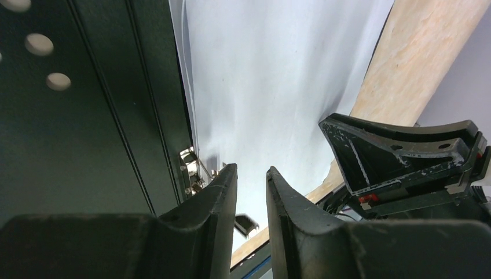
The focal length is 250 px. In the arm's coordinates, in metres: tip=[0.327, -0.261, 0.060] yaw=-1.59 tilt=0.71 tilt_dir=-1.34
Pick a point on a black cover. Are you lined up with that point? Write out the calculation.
Black cover: at (87, 128)
Spot straight below the gripper: (210, 137)
Offset right in the picture ≈ -0.065 m
Offset up in the picture ≈ 0.040 m
Picture right, in the arm's axes = (cos(yaw), sin(yaw)) = (cos(-1.59), sin(-1.59)) = (-0.019, -1.000)
Picture up, in the arm's axes = (-sin(yaw), cos(yaw)) = (1.000, -0.019)
Move = offset right × picture right + offset up × picture up = -0.065 × (-0.019, -1.000) + 0.040 × (1.000, -0.019) = (0.041, 0.064) m
New position = tip + move = (0.327, -0.261) + (0.041, 0.064) = (0.368, -0.197) m
Distance to move = √(0.041² + 0.064²) = 0.076 m
Lined up (within 0.02 m)? 0.076 ≥ 0.02, so no
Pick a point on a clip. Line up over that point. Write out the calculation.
Clip: at (194, 169)
Spot straight below the gripper: (210, 137)
Offset right in the picture ≈ -0.017 m
Offset up in the picture ≈ -0.021 m
Picture right, in the arm's axes = (cos(yaw), sin(yaw)) = (cos(-1.59), sin(-1.59)) = (-0.019, -1.000)
Picture up, in the arm's axes = (-sin(yaw), cos(yaw)) = (1.000, -0.019)
Move = offset right × picture right + offset up × picture up = -0.017 × (-0.019, -1.000) + (-0.021) × (1.000, -0.019) = (-0.021, 0.017) m
New position = tip + move = (0.327, -0.261) + (-0.021, 0.017) = (0.306, -0.244) m
Distance to move = √((-0.021)² + 0.017²) = 0.027 m
Lined up to begin with (within 0.02 m)? 0.027 ≥ 0.02, so no
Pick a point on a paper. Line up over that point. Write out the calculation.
Paper: at (272, 76)
Spot straight below the gripper: (210, 137)
Offset right in the picture ≈ 0.054 m
Offset up in the picture ≈ 0.028 m
Picture right, in the arm's axes = (cos(yaw), sin(yaw)) = (cos(-1.59), sin(-1.59)) = (-0.019, -1.000)
Picture up, in the arm's axes = (-sin(yaw), cos(yaw)) = (1.000, -0.019)
Move = offset right × picture right + offset up × picture up = 0.054 × (-0.019, -1.000) + 0.028 × (1.000, -0.019) = (0.027, -0.055) m
New position = tip + move = (0.327, -0.261) + (0.027, -0.055) = (0.354, -0.316) m
Distance to move = √(0.027² + (-0.055)²) = 0.061 m
Lined up to begin with (within 0.02 m)? 0.061 ≥ 0.02, so no
